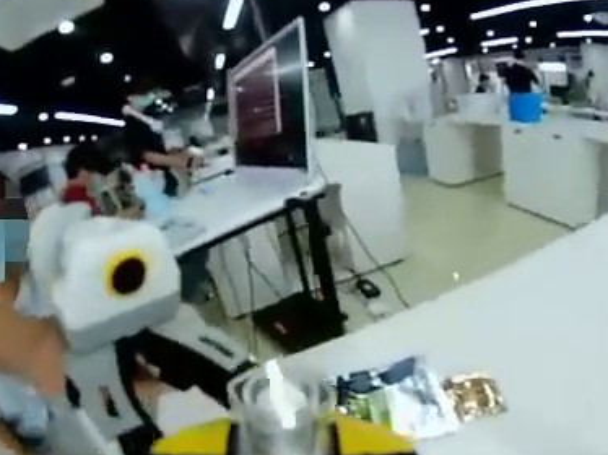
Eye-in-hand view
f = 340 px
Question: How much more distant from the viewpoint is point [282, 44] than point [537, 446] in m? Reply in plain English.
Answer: My estimate is 0.26 meters.

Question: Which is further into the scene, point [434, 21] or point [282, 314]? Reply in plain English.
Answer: Point [434, 21] is deeper.

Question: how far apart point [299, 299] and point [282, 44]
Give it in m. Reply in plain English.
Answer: They're about 1.56 meters apart.

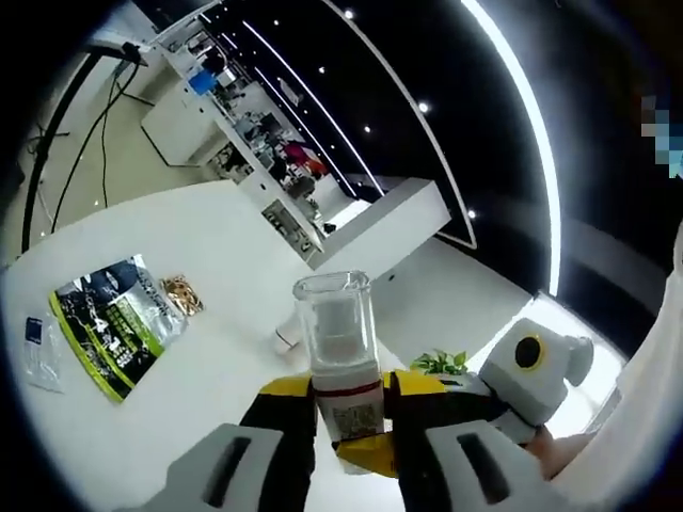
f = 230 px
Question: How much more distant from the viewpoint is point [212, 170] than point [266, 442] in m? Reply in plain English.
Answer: My estimate is 2.94 meters.

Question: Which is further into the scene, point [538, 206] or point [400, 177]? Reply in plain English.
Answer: Point [400, 177] is deeper.

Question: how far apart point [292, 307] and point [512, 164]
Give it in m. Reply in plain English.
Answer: They're about 2.40 meters apart.

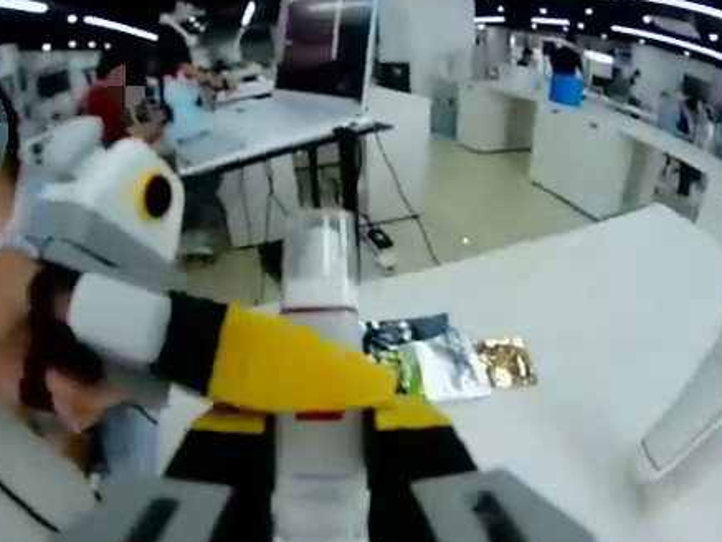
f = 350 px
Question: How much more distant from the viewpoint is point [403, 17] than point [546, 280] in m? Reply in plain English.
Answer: My estimate is 3.06 meters.

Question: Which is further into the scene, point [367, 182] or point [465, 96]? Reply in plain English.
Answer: Point [465, 96] is deeper.

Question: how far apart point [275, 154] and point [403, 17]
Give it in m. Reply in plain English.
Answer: They're about 4.43 meters apart.

